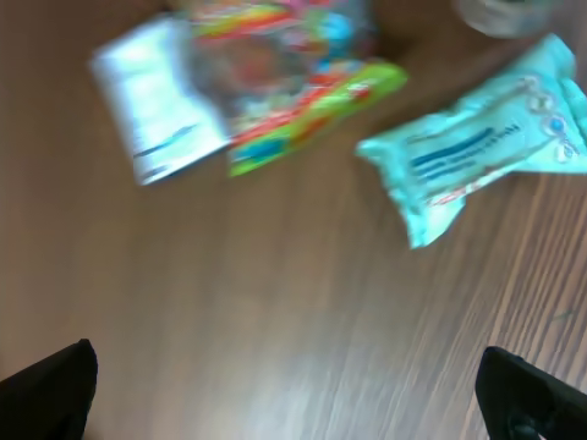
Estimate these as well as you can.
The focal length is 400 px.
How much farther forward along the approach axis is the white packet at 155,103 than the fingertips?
Along the tool axis, the white packet at 155,103 sits beyond the tool tip by 26.8 cm.

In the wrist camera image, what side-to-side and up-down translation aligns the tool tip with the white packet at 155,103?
Lining the jaws up with the white packet at 155,103 requires a translation of 11.1 cm left and 2.2 cm up.

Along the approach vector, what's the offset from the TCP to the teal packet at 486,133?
Moving straight along its axis, the tool tip reaches the level of the teal packet at 486,133 after 17.2 cm.

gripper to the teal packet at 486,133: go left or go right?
With the gripper as reference, the teal packet at 486,133 sits to the right.

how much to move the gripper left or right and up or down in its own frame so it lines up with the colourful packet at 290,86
The alignment correction needed for the colourful packet at 290,86 in the end effector's frame is 0.2 cm right and 4.0 cm up.

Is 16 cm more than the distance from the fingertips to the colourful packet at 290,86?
No.

